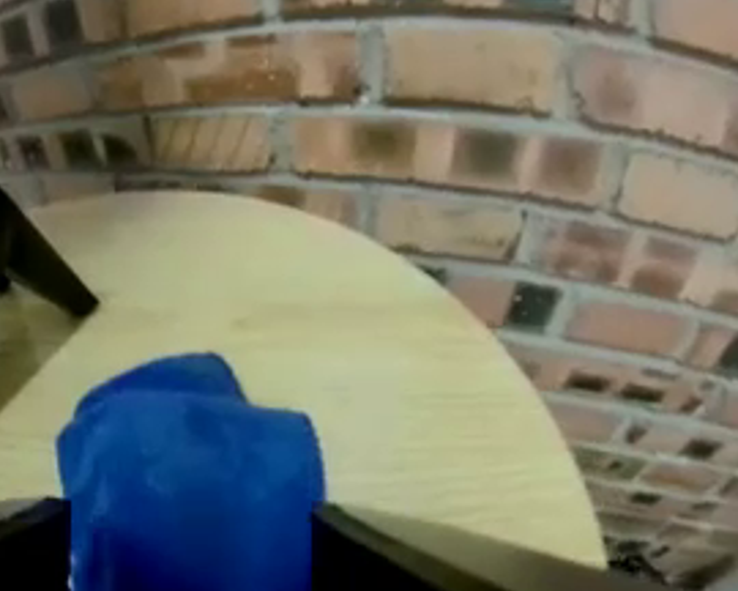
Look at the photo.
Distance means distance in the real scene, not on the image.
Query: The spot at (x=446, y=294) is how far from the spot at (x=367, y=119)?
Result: Just about 14.4 centimetres.
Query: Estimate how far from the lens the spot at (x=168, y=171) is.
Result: Depth: 34.4 centimetres.
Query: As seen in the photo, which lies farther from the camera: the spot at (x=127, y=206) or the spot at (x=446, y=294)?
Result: Farther: the spot at (x=127, y=206)
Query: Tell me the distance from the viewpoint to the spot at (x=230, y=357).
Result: Somewhere near 19.4 centimetres.
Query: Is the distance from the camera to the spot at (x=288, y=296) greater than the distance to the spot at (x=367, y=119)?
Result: Nope.
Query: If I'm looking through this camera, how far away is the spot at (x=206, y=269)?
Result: About 25.2 centimetres from the camera.
